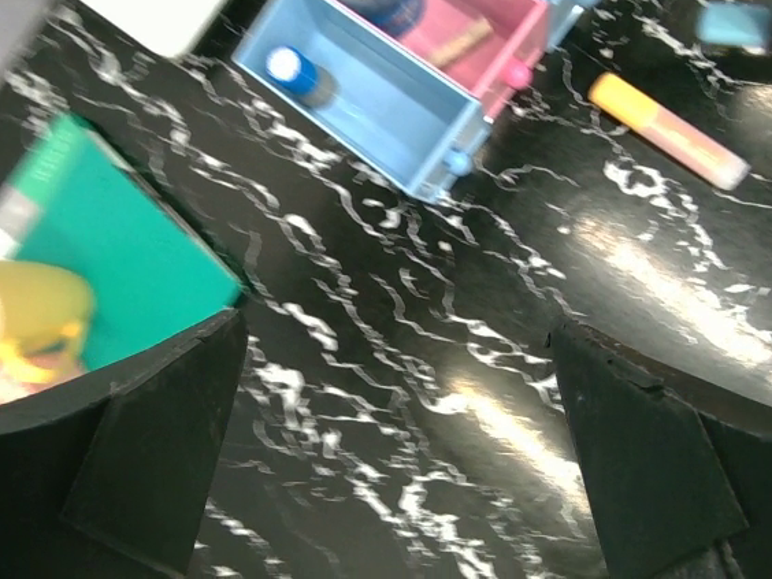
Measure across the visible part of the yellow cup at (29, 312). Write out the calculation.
True size ≈ 9.4 cm
Edge pixels: (29, 263), (29, 382)
Size in the image = 382 − 263 = 119 px
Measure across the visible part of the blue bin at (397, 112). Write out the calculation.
True size ≈ 18.4 cm
Edge pixels: (262, 14), (469, 167)
Size in the image = √((469 − 262)² + (167 − 14)²) = 257 px
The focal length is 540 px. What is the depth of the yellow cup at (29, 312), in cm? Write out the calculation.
Distance = focal length × true size / size in the image = 540 × 9.4 / 119 = 42.7 cm
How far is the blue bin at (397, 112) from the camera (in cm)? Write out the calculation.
Distance = focal length × true size / size in the image = 540 × 18.4 / 257 = 38.7 cm
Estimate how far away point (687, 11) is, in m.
0.39
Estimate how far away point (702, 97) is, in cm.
38.4
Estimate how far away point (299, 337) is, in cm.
44.0
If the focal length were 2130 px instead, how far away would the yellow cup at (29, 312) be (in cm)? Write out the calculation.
Distance = focal length × true size / size in the image = 2130 × 9.4 / 119 = 168.3 cm
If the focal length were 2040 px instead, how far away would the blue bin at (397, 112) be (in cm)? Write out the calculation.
Distance = focal length × true size / size in the image = 2040 × 18.4 / 257 = 146.1 cm
